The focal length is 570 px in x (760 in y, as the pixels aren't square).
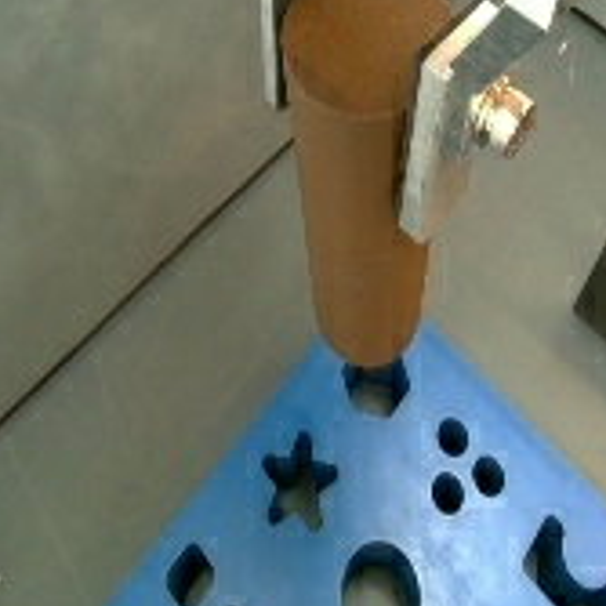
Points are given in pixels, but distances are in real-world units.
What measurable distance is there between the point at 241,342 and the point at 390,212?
0.982 ft

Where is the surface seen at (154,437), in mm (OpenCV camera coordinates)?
(-104, 70, 408)

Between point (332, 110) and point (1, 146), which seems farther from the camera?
point (1, 146)

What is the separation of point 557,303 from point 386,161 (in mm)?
351

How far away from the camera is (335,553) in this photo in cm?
32.1

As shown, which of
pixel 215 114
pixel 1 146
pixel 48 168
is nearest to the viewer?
pixel 1 146

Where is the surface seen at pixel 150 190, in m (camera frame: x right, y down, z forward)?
(-0.121, -0.068, 0.453)

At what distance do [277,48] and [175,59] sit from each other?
0.319 meters

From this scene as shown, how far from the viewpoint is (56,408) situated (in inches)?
16.61

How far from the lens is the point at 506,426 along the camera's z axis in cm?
34.3

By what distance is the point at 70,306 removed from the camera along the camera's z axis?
434 mm

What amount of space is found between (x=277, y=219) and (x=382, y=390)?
0.148m

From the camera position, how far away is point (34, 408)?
423mm

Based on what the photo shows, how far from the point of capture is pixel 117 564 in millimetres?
374

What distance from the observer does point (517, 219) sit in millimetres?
468

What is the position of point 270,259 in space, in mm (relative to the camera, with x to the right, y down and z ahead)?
(-26, -27, 466)

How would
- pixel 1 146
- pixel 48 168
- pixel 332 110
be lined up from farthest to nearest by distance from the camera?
pixel 48 168 → pixel 1 146 → pixel 332 110

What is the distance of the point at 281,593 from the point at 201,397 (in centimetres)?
13.8

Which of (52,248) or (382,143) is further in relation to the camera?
(52,248)

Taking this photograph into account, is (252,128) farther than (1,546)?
Yes

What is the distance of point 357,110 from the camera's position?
122mm

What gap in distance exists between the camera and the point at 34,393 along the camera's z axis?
16.84 inches

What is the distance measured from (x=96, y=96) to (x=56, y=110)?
0.029 m
